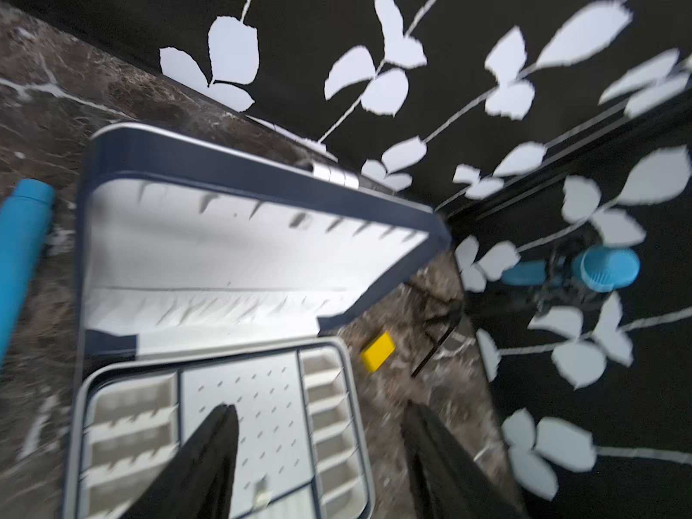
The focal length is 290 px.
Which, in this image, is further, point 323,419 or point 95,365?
point 323,419

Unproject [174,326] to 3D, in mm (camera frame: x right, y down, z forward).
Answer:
(-138, 50, 223)

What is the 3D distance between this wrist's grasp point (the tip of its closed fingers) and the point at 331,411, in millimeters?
218

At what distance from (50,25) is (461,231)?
877 millimetres

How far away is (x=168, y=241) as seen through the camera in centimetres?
14.4

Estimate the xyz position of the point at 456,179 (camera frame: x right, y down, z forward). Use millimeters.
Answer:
(252, -174, 695)

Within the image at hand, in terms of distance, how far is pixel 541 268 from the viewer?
0.46m

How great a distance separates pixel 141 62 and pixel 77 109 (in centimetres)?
12.4

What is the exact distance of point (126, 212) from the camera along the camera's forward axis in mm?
119

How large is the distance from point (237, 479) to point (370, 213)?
0.693 feet

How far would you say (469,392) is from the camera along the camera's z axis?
573mm

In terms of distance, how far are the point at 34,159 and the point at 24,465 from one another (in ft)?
0.81

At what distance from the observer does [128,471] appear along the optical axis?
182mm

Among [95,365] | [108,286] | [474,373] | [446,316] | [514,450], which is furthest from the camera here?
[514,450]

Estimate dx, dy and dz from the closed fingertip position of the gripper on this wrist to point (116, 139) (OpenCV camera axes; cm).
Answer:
(-8.1, -9.2, 0.9)

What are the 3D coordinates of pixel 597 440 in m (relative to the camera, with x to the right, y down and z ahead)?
(0.450, 0.306, 0.578)

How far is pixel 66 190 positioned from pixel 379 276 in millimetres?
314

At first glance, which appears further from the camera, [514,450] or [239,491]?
[514,450]

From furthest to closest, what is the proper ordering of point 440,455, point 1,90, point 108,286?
point 1,90 → point 108,286 → point 440,455

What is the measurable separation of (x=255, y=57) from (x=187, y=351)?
0.37 meters

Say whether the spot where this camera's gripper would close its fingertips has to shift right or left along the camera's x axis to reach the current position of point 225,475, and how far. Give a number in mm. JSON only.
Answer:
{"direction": "left", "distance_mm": 27}

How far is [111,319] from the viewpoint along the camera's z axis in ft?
0.61

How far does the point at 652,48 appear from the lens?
1.554 ft

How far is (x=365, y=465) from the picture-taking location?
0.941ft

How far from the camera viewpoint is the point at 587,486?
0.58 metres

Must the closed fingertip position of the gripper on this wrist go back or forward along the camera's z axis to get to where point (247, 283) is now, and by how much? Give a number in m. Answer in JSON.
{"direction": "forward", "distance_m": 0.114}
